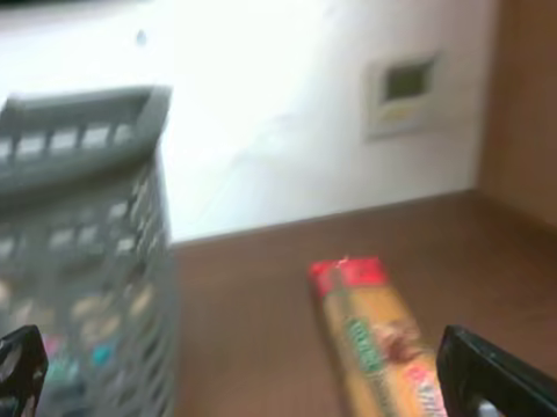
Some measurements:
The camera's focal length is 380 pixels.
Behind the spot at pixel [19, 226], at a greater camera distance, sits the spot at pixel [555, 361], by 210 mm.
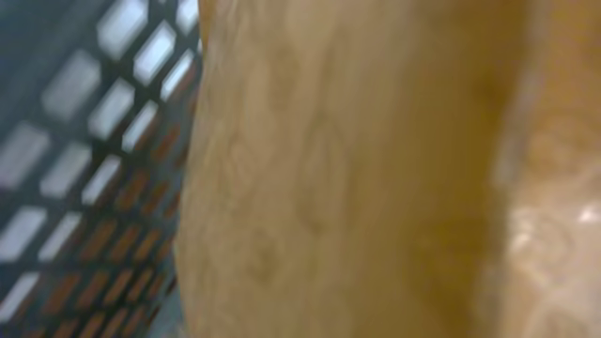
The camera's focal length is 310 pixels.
Behind the spot at pixel [57, 286], at a greater camera distance, sits the spot at pixel [156, 250], by 65 mm.
